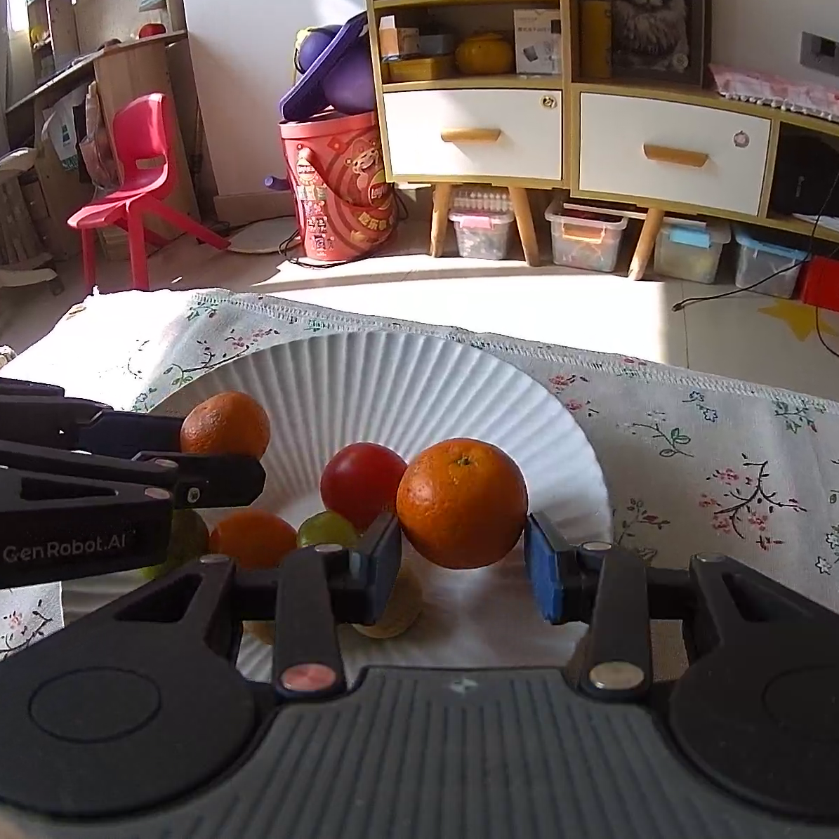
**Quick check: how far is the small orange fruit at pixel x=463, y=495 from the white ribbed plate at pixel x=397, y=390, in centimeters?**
12.1 cm.

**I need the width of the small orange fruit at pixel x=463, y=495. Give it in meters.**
0.035 m.

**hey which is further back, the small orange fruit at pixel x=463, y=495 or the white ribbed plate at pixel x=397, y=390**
The white ribbed plate.

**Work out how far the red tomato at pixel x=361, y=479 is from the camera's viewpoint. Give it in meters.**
0.194 m.

